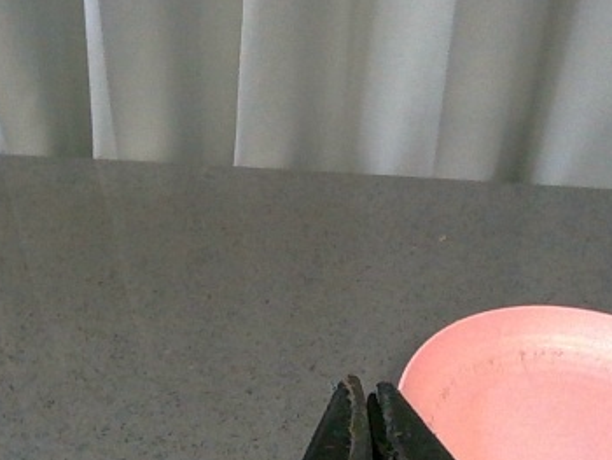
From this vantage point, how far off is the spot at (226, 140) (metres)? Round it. 0.74 m.
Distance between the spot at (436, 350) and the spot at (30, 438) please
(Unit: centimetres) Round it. 25 cm.
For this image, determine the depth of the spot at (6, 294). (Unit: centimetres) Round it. 53 cm.
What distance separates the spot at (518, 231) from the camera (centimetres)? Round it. 63 cm.
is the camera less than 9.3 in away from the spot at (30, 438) No.
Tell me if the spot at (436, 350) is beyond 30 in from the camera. No.
